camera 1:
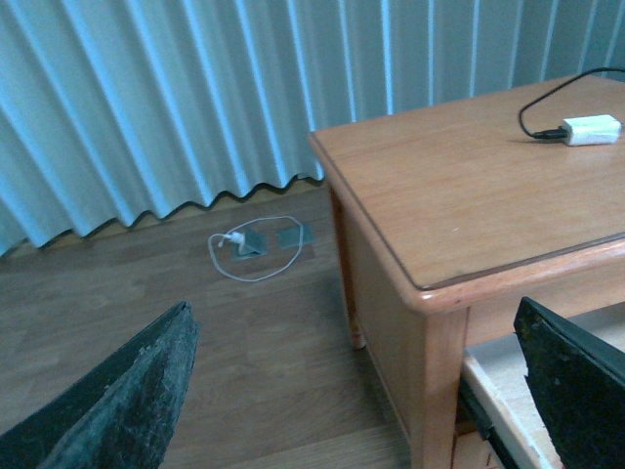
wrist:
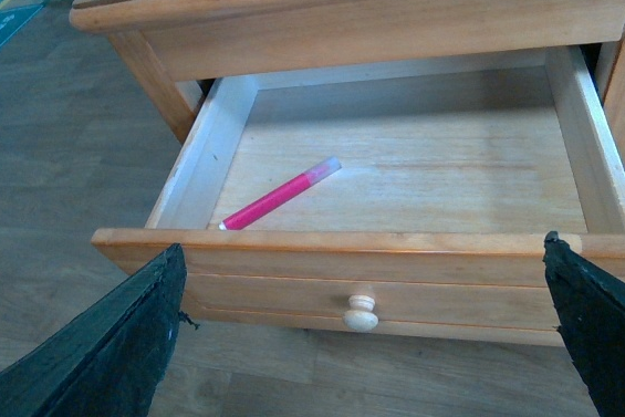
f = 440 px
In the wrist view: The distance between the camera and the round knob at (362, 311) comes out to 29 centimeters.
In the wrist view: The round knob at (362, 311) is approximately 2 centimeters in width.
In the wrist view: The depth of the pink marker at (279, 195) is 42 centimeters.
